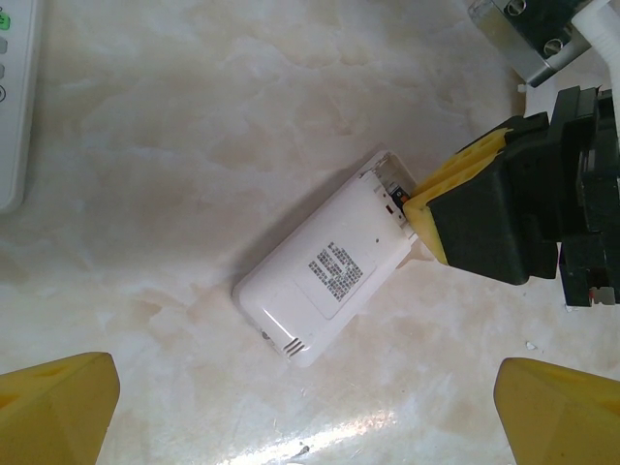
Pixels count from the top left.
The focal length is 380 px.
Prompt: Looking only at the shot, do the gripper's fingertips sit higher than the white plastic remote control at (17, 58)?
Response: No.

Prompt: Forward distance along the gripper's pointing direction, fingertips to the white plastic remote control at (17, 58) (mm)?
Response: 98 mm.

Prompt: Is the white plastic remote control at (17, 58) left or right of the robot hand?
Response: Left.

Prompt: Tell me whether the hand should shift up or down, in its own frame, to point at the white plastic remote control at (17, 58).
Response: Up.

